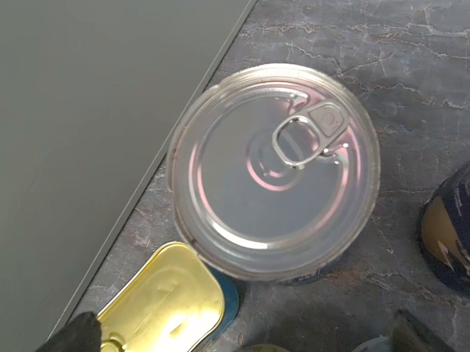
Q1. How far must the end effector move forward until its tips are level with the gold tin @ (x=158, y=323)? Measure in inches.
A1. 2.0 inches from the fingertips.

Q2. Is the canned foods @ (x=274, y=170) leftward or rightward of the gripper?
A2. Going by the photo, right.

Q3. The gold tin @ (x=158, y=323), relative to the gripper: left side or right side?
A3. Looks like left.

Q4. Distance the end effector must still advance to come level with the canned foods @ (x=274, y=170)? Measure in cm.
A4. I'd say 4.6 centimeters.

